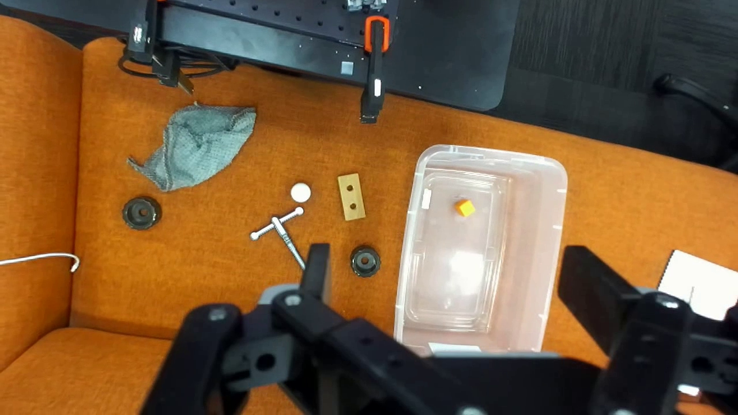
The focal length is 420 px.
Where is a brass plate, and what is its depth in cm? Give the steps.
Location: (351, 197)
Opposite edges: (347, 174), (355, 219)
Size in the image = sqrt((355 - 347)**2 + (219 - 174)**2) = 46 px
True size ~ 8.8 cm
Distance = focal length * true size / size in the image = 420 * 8.8 / 46 = 80.3 cm
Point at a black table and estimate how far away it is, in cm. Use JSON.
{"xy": [323, 54], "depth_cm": 50.4}
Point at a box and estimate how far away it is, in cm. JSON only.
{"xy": [461, 261], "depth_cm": 87.0}
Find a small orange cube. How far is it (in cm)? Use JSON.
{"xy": [464, 208], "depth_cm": 82.3}
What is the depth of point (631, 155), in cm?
92.0
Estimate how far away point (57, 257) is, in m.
0.755
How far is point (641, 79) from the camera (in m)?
1.383
